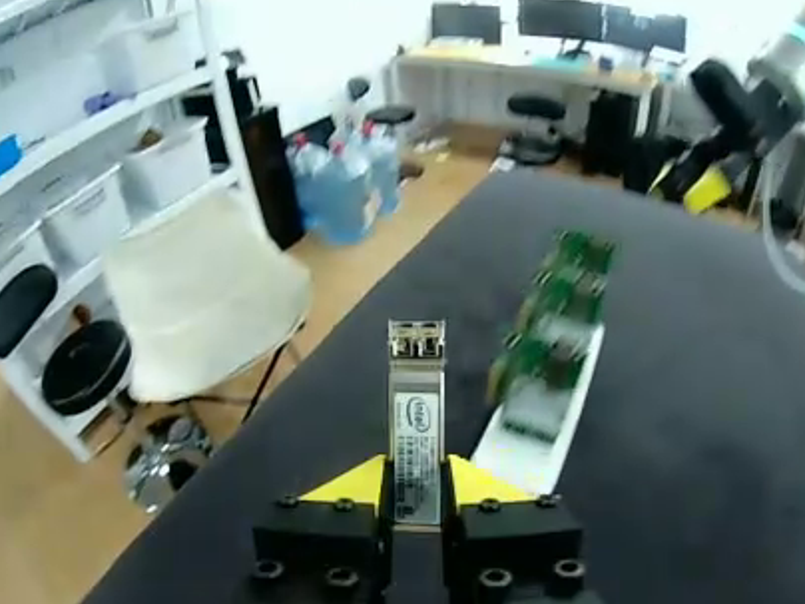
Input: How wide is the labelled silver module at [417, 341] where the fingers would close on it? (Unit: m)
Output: 0.014
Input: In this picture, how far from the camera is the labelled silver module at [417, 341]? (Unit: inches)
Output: 4.3
